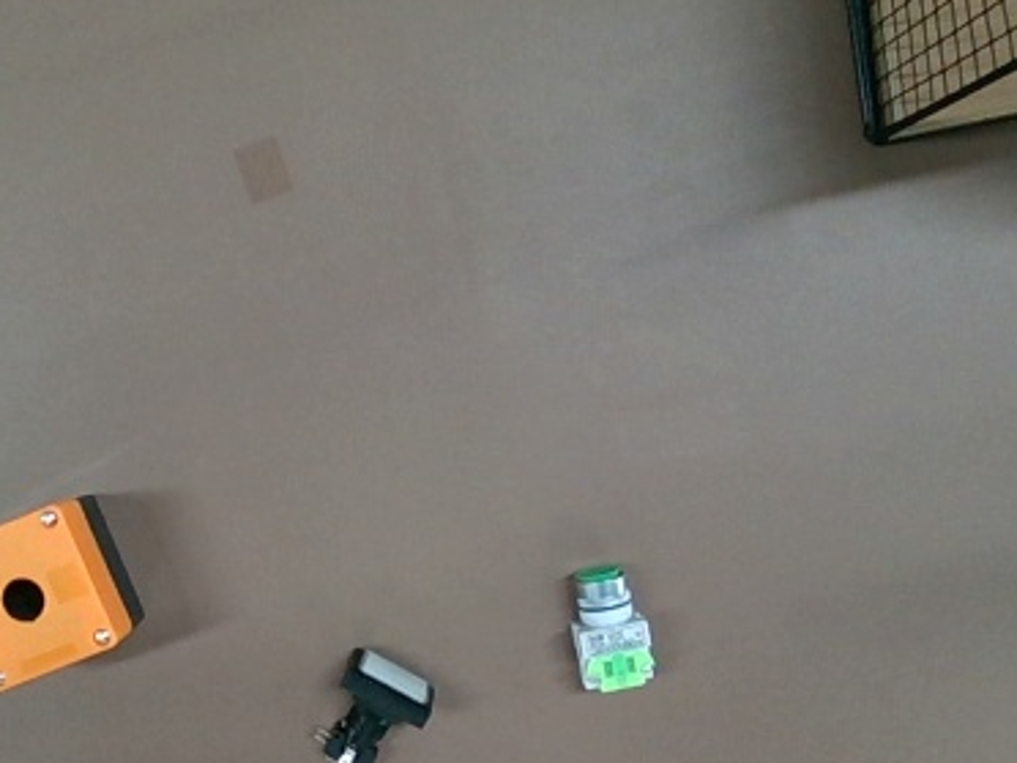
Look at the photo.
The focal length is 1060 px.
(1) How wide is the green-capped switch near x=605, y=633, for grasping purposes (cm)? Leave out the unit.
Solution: 3.9
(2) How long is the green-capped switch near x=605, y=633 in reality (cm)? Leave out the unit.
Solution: 6.6
